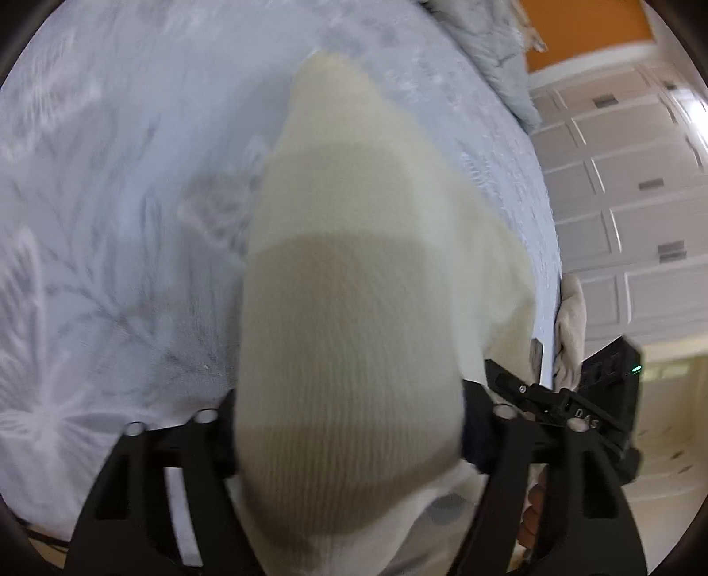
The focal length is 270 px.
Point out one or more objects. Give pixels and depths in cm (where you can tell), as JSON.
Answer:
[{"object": "beige cloth", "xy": [571, 324], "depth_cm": 57.4}, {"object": "grey duvet", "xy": [496, 49]}, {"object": "butterfly-print bedspread", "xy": [111, 177]}, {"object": "cream knitted garment", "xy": [354, 248]}]

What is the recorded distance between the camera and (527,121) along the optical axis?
2.751 feet

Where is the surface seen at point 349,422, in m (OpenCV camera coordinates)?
(-0.001, 0.035, 0.065)

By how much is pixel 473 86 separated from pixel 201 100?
710 millimetres

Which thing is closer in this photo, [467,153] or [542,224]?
[467,153]

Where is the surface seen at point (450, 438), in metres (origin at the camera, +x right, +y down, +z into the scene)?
(0.031, 0.048, 0.073)

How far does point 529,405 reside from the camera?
0.146 metres

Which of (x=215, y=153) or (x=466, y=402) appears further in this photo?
(x=215, y=153)

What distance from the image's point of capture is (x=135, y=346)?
0.092 metres

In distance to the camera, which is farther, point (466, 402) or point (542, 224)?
point (542, 224)

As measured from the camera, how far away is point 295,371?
71mm

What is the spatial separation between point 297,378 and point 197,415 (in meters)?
0.043

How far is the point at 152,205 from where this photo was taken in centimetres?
10.4

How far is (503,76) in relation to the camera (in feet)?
2.423

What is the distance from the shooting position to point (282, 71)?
158mm

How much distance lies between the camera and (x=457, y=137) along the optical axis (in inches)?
12.99

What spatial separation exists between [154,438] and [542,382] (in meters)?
0.668

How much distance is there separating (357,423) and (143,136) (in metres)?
0.170
